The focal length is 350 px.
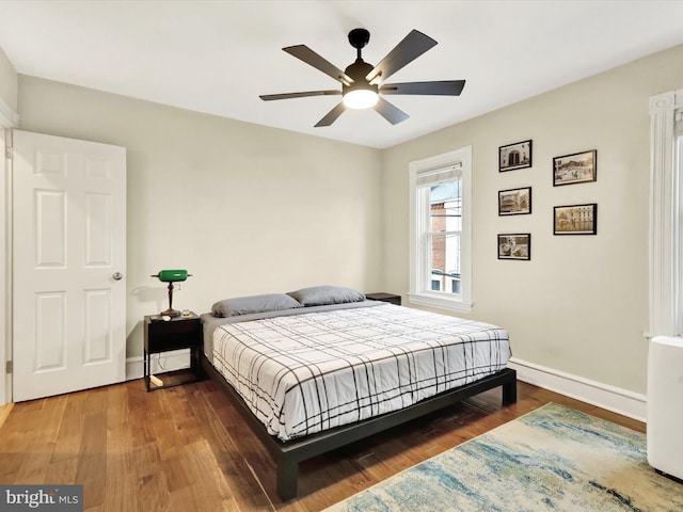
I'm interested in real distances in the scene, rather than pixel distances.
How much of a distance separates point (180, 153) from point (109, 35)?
1.30 metres

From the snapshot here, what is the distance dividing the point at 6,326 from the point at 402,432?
3.16 m

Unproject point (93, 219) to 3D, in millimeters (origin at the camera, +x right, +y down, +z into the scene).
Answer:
(-2162, -321, 3066)

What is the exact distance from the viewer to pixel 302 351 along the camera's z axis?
7.43ft

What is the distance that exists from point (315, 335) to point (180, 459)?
44.7 inches

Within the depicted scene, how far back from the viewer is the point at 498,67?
2.78m

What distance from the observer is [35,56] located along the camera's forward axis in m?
2.63

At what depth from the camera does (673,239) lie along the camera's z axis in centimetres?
247

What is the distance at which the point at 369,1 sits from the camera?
2047 mm

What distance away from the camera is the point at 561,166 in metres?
3.08

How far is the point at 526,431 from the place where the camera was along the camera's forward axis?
2.41 m

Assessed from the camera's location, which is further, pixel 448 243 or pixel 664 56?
pixel 448 243

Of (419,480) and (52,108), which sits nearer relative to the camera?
(419,480)

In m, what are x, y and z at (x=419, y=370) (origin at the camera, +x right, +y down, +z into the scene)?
(0.51, 0.75, 2.29)

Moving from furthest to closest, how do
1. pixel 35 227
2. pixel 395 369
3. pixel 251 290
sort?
pixel 251 290
pixel 35 227
pixel 395 369

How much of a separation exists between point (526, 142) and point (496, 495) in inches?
115

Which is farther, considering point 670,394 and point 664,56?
point 664,56

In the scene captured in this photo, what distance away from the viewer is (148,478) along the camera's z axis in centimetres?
191

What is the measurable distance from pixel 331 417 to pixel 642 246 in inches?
102

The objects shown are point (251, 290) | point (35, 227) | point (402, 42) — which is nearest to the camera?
point (402, 42)

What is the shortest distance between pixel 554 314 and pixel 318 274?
262cm

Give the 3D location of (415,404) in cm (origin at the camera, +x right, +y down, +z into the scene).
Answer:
(48, 96, 227)

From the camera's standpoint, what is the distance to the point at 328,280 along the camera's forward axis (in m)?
4.63
